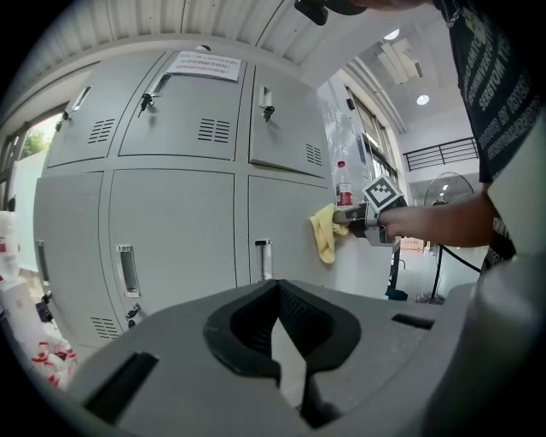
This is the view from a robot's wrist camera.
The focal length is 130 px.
**Question:** Let me know the depth of point (390, 173). Answer in a sentence.
**Answer:** In this image, the depth of point (390, 173) is roughly 3078mm.

**Question:** Camera-wise, point (241, 140) or point (204, 245), which is closer? Answer in a sentence.
**Answer:** For point (241, 140) versus point (204, 245), closer to the camera is point (204, 245).

**Question:** Tell me the distance between point (204, 245) and point (391, 259). Answer in a sentence.
**Answer:** Measured point to point, point (204, 245) and point (391, 259) are 935mm apart.

**Question:** Could you figure out which of point (329, 263) and point (156, 172) is farther away? Answer in a sentence.
**Answer:** Of point (329, 263) and point (156, 172), the one with the larger depth is point (329, 263).

**Question:** Measure how far point (390, 173) and point (270, 176) are from each other. Answer in a sentence.
**Answer:** A string stretched from point (390, 173) to point (270, 176) would measure 4723mm.

